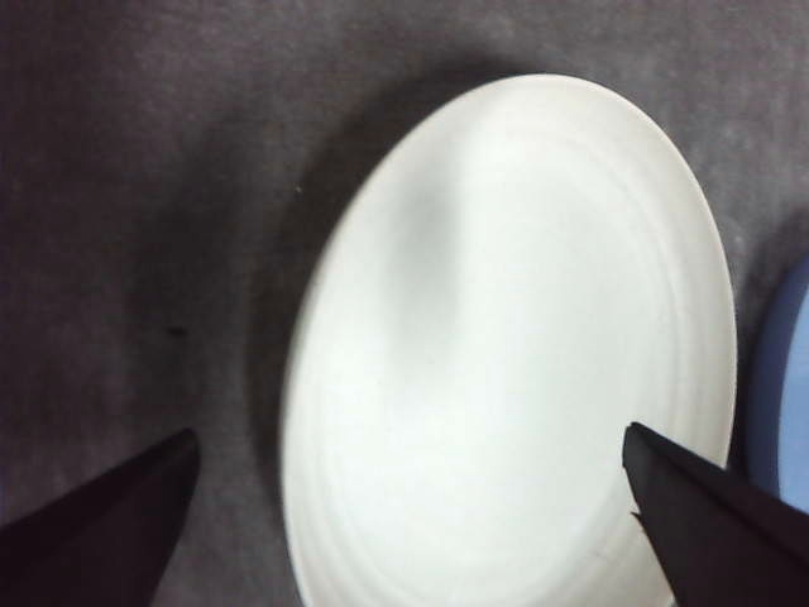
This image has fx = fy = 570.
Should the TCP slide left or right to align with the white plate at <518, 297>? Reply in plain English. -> Relative to my fingers, the white plate at <518, 297> is on my right.
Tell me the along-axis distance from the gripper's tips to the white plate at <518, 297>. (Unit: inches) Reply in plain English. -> Along the tool axis, the white plate at <518, 297> sits beyond the tool tip by 3.6 in.
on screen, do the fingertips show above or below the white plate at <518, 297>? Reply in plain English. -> The fingertips appear below the white plate at <518, 297> in the frame.
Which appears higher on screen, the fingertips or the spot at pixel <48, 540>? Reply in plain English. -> The fingertips are higher in the shot.
